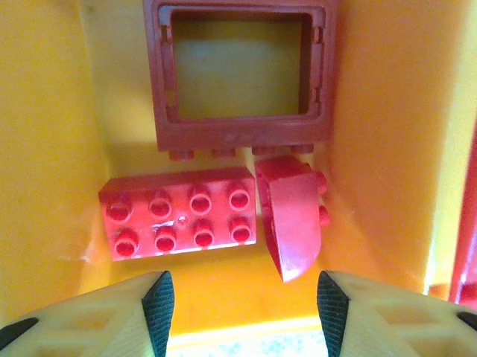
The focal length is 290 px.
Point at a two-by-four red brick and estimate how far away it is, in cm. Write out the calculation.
Position in the image: (179, 222)
Opposite edges: (104, 221), (254, 203)
Size in pixels = √((254 − 104)² + (221 − 203)²) = 151 px
True size ≈ 6.2 cm
Distance from the camera = focal length × true size ÷ size in pixels = 290 × 6.2 ÷ 151 = 11.9 cm
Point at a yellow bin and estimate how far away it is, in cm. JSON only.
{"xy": [45, 149], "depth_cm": 8.7}
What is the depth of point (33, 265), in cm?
7.9
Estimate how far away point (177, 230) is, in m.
0.123
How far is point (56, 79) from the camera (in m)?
0.094
